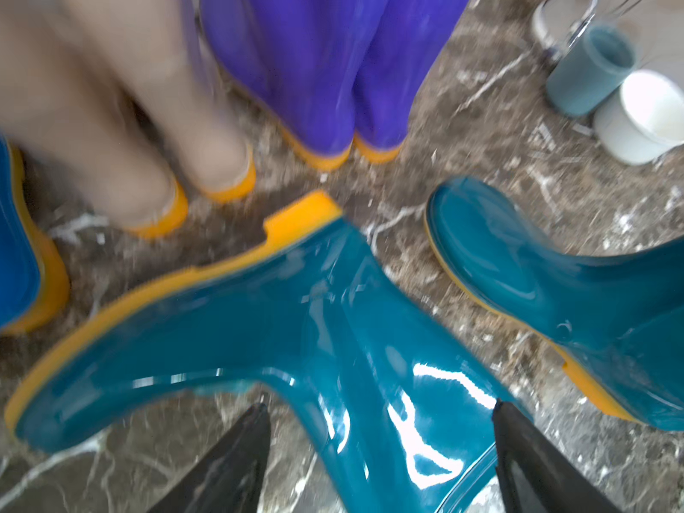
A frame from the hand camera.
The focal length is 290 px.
Give me the in-plane correction for aiming the gripper at the grey-blue cup. Answer in centimeters. Leave out the unit. Count right and down as positive. Answer: (26.3, -12.6)
How far is it, along the gripper's heading, from the fingertips to the grey-blue cup? Answer in centimeters. Leave out the unit. Answer: 34.2
